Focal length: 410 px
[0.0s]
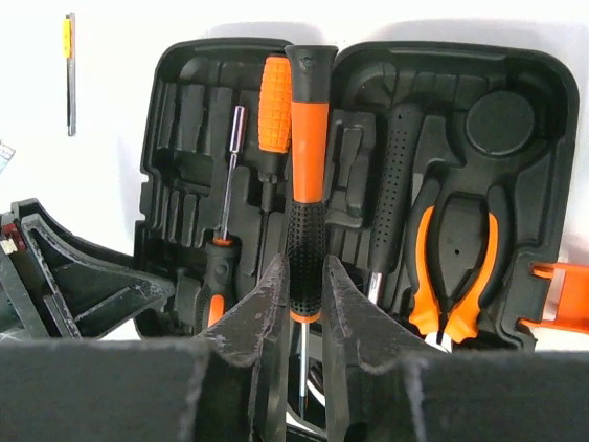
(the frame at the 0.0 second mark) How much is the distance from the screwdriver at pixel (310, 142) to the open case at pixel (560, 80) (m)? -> Estimated: 0.146 metres.
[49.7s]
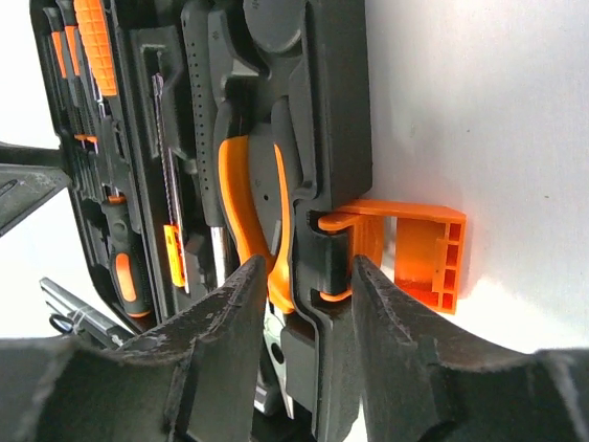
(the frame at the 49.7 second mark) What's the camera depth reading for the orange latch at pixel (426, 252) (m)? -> The orange latch at pixel (426, 252) sits about 0.145 metres away.
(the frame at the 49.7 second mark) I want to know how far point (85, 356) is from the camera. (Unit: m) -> I'd estimate 0.037 metres.
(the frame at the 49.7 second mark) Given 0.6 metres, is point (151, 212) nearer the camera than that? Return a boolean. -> True
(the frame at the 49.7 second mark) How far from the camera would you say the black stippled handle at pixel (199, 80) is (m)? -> 0.185 metres, roughly.
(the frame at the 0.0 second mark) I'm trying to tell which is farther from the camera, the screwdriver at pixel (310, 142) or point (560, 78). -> Point (560, 78) is the farther one.
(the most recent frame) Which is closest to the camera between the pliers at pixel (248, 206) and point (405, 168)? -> It's point (405, 168).
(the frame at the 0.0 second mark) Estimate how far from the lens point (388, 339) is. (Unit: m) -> I'd say 0.075 metres.
